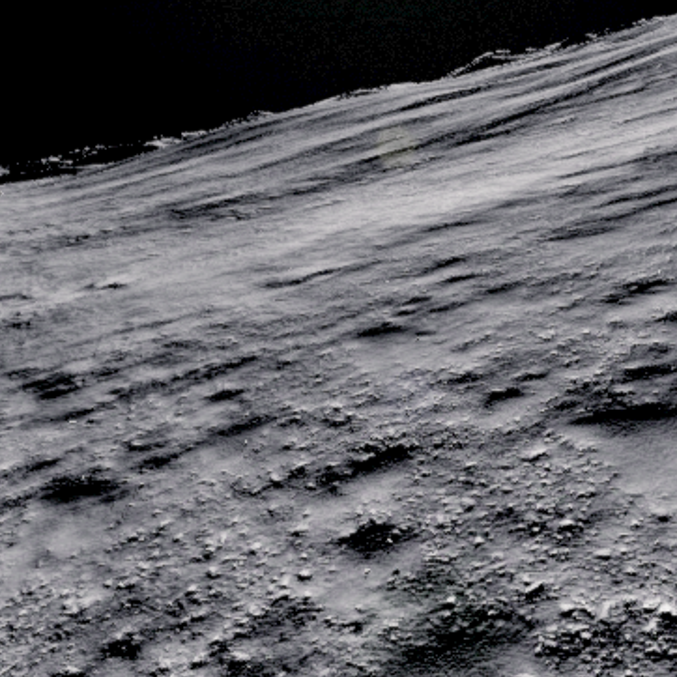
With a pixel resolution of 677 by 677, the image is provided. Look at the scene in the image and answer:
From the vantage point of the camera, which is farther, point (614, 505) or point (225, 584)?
point (225, 584)

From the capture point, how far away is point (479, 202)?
1486 centimetres

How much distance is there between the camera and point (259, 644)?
4335 mm

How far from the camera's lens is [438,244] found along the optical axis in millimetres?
12252

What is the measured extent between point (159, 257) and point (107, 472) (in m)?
14.7

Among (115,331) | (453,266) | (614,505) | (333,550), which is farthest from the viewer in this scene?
(115,331)

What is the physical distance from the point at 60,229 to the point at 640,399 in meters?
35.4

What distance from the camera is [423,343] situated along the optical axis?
7853mm

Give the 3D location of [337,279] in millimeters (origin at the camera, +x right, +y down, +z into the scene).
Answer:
(17, -1232, 12033)

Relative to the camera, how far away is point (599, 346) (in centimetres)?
623

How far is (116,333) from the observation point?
1336 centimetres

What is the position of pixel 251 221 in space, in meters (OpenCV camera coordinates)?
(-3.31, -4.65, 23.35)

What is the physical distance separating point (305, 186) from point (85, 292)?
524 inches

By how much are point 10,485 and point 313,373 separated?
3835 millimetres

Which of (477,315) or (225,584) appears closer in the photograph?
(225,584)

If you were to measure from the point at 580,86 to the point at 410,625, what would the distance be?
32.6 m

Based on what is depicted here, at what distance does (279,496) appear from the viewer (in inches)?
228

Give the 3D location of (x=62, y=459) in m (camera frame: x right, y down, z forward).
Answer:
(-3.41, 1.44, 8.25)

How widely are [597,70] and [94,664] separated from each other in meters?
50.5

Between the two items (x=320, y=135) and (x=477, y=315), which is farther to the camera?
(x=320, y=135)

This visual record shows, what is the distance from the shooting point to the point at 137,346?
1196 cm

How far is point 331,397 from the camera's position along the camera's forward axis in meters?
7.29

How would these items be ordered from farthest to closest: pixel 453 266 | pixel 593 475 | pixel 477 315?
1. pixel 453 266
2. pixel 477 315
3. pixel 593 475
